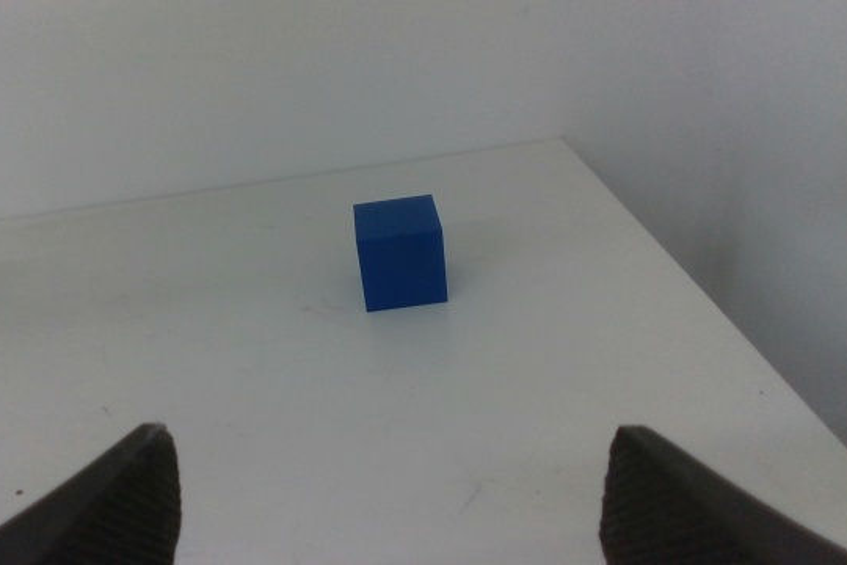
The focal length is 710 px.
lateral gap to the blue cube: 2 cm to the right
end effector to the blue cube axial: 29 cm
